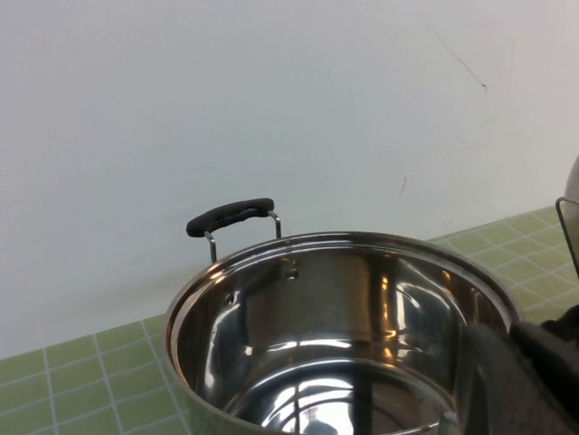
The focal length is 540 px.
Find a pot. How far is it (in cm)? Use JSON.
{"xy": [320, 333], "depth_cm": 48.1}
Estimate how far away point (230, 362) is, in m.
0.43
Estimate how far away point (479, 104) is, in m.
0.67
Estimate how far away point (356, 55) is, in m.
0.58
